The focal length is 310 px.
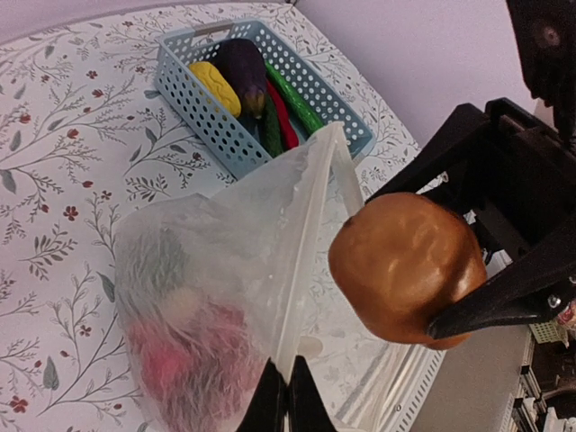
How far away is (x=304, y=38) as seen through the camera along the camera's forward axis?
66.2 centimetres

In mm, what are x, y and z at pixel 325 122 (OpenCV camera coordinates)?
(67, -149, 495)

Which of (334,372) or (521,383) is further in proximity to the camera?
(521,383)

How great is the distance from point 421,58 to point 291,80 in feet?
1.35

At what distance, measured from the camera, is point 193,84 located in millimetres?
338

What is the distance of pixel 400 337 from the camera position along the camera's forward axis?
111mm

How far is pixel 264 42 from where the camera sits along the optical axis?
1.533 ft

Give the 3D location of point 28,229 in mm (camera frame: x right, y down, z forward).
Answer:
(-267, 18, 242)

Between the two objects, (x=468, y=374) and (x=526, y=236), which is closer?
(x=526, y=236)

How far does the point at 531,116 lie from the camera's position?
11.8 centimetres

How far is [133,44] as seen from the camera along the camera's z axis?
40.3 cm

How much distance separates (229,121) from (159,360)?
0.26 meters

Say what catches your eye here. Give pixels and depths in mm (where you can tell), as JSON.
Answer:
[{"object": "red chili", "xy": [283, 121], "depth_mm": 458}, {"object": "dark purple eggplant", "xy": [243, 67], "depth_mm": 404}, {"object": "bag", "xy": [216, 270]}, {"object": "potato", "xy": [405, 265], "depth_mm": 103}]

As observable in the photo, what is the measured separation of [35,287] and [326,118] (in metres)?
0.47

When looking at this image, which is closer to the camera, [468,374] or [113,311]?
[113,311]

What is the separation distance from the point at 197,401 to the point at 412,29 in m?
0.84

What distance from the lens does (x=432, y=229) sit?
0.11 m

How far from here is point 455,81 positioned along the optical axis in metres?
0.63
